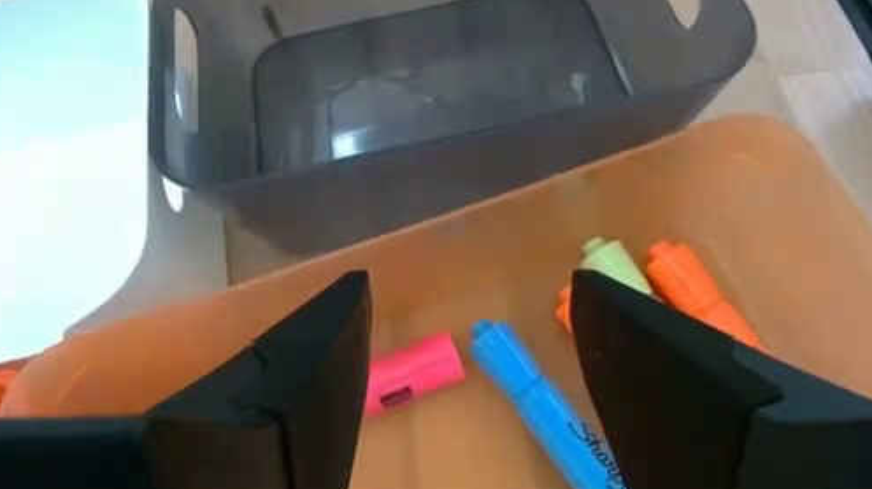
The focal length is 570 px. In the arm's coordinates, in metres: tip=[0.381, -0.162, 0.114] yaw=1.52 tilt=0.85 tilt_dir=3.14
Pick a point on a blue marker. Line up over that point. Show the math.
Blue marker: at (578, 451)
Spot straight below the gripper: (459, 392)
Error right in the image ≈ 0.038 m
Error up in the image ≈ -0.022 m
Image right, in the arm's axes = (cos(yaw), sin(yaw)) = (cos(1.52), sin(1.52)) = (0.051, 0.999)
Image up, in the arm's axes = (-sin(yaw), cos(yaw)) = (-0.999, 0.051)
Move = error right × image right + error up × image up = 0.038 × (0.051, 0.999) + (-0.022) × (-0.999, 0.051) = (0.024, 0.037) m
Target = tip + move = (0.381, -0.162) + (0.024, 0.037) = (0.405, -0.125) m
Length of the move = √(0.024² + 0.037²) = 0.044 m
Lined up already (within 0.02 m)? 0.044 ≥ 0.02, so no
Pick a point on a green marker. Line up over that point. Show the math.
Green marker: at (613, 256)
Spot straight below the gripper: (459, 392)
Error right in the image ≈ 0.059 m
Error up in the image ≈ 0.044 m
Image right, in the arm's axes = (cos(yaw), sin(yaw)) = (cos(1.52), sin(1.52)) = (0.051, 0.999)
Image up, in the arm's axes = (-sin(yaw), cos(yaw)) = (-0.999, 0.051)
Move = error right × image right + error up × image up = 0.059 × (0.051, 0.999) + 0.044 × (-0.999, 0.051) = (-0.041, 0.061) m
Target = tip + move = (0.381, -0.162) + (-0.041, 0.061) = (0.340, -0.101) m
Length of the move = √((-0.041)² + 0.061²) = 0.073 m
Lined up already (within 0.02 m)? 0.073 ≥ 0.02, so no
